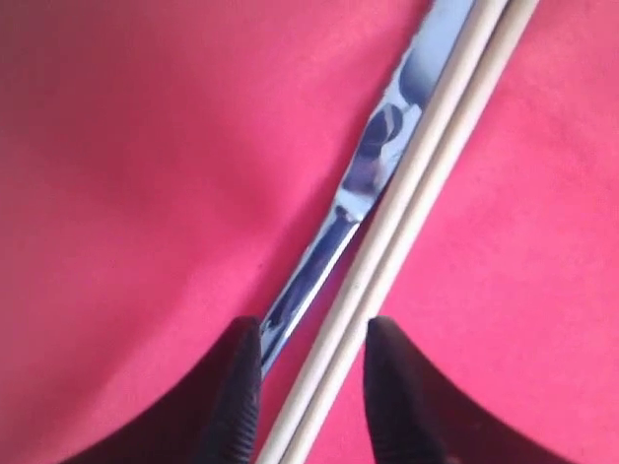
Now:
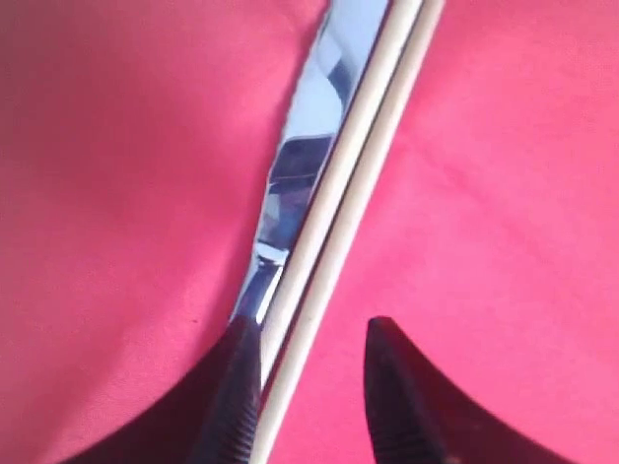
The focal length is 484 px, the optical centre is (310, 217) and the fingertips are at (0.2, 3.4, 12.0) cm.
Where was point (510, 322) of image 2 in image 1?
[598, 294]
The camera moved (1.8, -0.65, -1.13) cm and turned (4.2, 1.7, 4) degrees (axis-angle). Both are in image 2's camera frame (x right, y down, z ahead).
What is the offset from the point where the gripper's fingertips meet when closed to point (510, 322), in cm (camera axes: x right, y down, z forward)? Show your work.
Same point in image 1: (598, 294)
Lens distortion: small
Without the rotation = (598, 294) rotated by (-4.2, -1.7, -4) degrees = (588, 309)
Shift in x = 588 - 510 = 78 px
Pixels from centre = 588 - 310 = 278 px
Depth = (focal length * move right - pixels from centre * move ahead) / shift = (484 * 1.8 - 278 * (-1.13)) / 78 = (871.2 - (-314.14)) / 78 = 1185.34 / 78 = 15.2 cm
Right of the camera = (x - centre x) * depth / focal length = (510 - 310) * 15.2 / 484 = 6.3 cm
Down from the camera = (y - centre y) * depth / focal length = (322 - 217) * 15.2 / 484 = 3.3 cm
From the fingertips = (right, down, depth) - fingertips = (6.3, 3.3, 15.2) - (0.2, 3.4, 12.0) = (6.1, -0.1, 3.2) cm
Between the fingers? no
